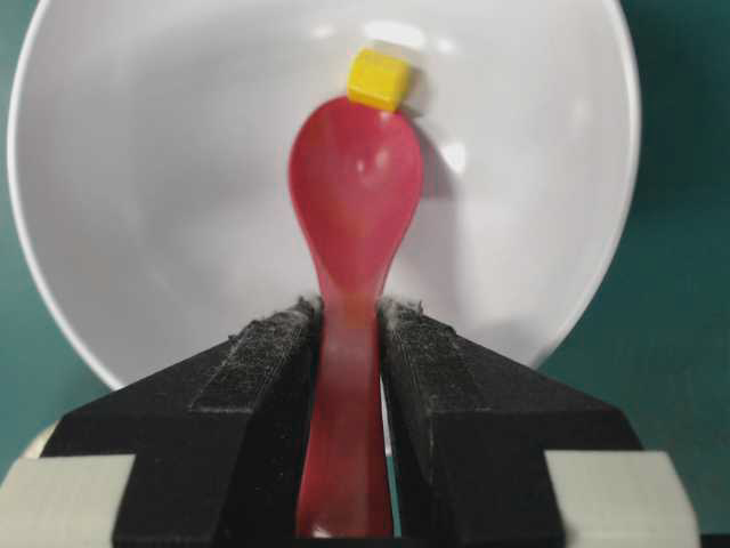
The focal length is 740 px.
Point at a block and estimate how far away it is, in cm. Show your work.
Position in the image: (379, 78)
Opposite edges: (349, 70), (407, 88)
Apparent size = sqrt((407 - 349)**2 + (88 - 70)**2) = 61 px
True size ~ 1.8 cm
Depth = focal length * true size / apparent size = 740 * 1.8 / 61 = 21.8 cm
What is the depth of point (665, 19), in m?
0.226
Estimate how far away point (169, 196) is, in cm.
22.7
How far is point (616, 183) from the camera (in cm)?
16.8
